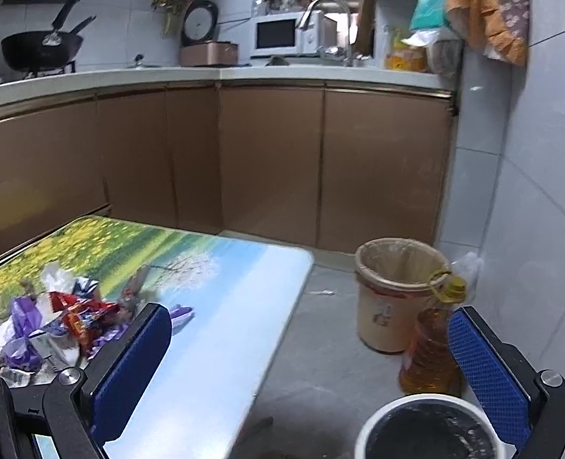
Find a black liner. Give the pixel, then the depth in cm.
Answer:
(430, 456), 45.8 cm

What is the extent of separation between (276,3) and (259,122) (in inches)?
34.69

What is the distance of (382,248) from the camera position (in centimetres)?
95.9

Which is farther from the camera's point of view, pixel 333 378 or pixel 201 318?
pixel 333 378

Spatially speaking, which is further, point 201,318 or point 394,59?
point 394,59

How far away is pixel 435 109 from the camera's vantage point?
0.923 m

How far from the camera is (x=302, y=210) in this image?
127.9 centimetres

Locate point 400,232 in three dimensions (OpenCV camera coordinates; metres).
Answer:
(0.436, 0.015, 1.150)

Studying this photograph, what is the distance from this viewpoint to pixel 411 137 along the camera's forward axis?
998mm

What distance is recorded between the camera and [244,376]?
0.314 m

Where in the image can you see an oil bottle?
[432,345]

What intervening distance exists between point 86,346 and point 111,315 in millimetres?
50

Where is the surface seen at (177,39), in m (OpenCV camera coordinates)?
(-0.625, -1.066, 1.558)

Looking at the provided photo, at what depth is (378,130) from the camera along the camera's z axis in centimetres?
103.3

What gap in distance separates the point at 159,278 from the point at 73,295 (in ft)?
0.537

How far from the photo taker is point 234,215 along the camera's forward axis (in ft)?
4.678

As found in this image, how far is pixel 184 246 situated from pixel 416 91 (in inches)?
33.63

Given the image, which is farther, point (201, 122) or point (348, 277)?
point (348, 277)

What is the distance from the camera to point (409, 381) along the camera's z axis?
0.735m
